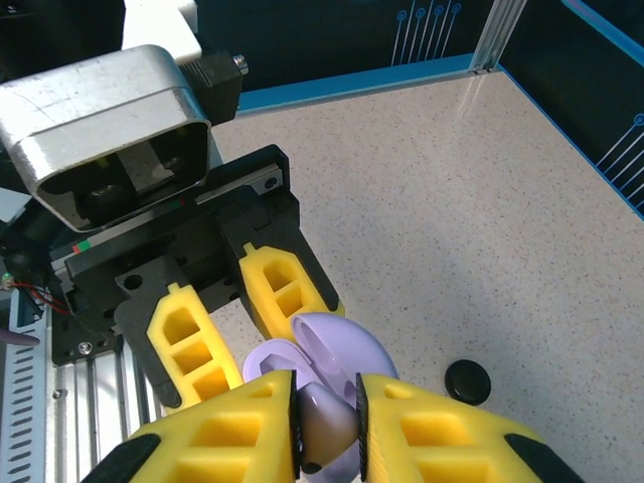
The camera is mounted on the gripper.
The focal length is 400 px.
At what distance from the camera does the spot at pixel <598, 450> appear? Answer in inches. 16.2 inches
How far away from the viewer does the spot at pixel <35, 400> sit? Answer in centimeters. 40.4 centimeters
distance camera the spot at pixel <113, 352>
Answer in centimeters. 43.5 centimeters
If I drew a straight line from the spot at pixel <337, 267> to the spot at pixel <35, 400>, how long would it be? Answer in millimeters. 359 millimeters
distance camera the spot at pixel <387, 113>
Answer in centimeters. 68.0 centimeters
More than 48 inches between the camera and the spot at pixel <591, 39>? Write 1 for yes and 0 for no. 0
